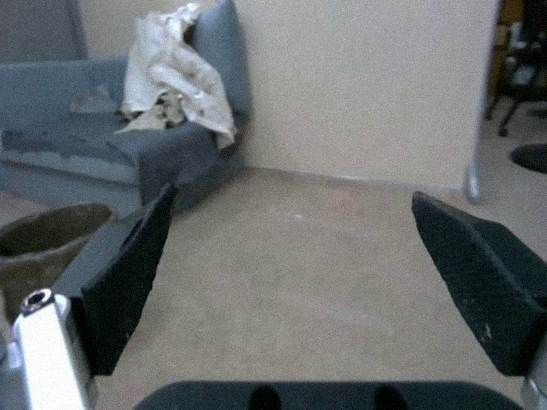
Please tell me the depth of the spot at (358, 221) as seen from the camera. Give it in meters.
1.08 metres
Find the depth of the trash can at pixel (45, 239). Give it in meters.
0.70 metres
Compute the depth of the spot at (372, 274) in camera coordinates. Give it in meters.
0.83 metres
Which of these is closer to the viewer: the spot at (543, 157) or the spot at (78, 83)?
the spot at (543, 157)
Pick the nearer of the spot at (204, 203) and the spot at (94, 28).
the spot at (204, 203)
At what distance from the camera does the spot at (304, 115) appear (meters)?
1.46 metres
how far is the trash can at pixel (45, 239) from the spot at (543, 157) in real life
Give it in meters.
2.10 metres
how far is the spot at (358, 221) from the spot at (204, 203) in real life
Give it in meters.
0.72 metres
